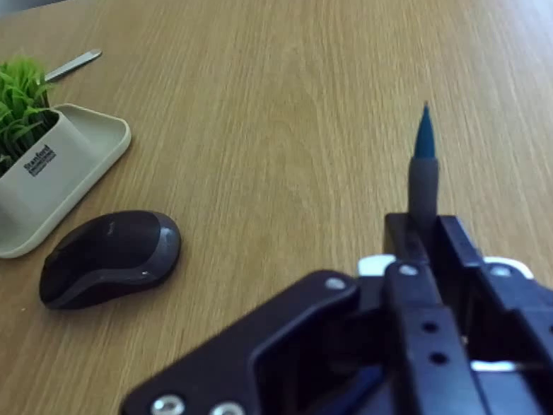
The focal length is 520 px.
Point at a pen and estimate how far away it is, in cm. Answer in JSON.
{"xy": [423, 181], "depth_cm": 15.6}
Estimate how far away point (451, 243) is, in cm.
15.1
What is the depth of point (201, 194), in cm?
36.0
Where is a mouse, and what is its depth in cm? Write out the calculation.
Pixel: (111, 256)
Edges: (40, 277), (180, 236)
Apparent size = sqrt((180 - 40)^2 + (277 - 236)^2) = 146 px
Physical size ≈ 9.3 cm
Depth = focal length * physical size / apparent size = 520 * 9.3 / 146 = 33.1 cm
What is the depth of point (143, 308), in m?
0.313
